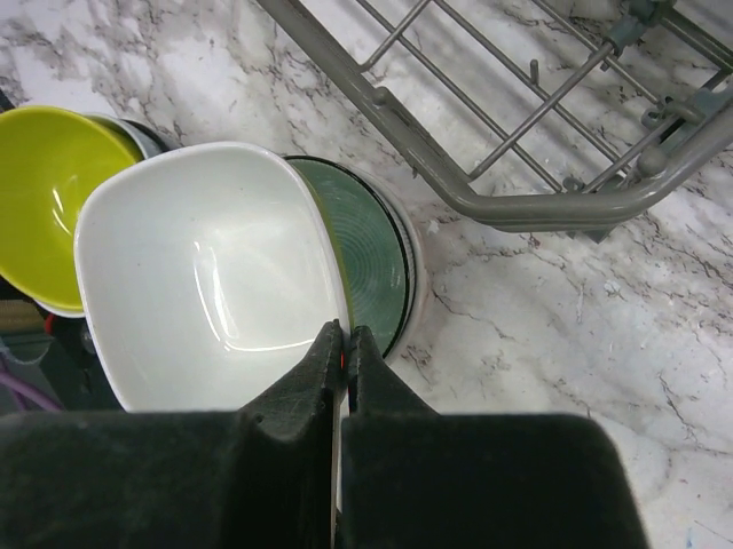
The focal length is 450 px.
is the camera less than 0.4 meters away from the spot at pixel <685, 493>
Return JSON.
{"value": true}
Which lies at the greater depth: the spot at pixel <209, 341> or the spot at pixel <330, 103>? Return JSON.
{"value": "spot at pixel <330, 103>"}
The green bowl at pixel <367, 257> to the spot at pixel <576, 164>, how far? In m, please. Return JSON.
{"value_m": 0.132}
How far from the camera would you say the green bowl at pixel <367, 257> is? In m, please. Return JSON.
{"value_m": 0.191}
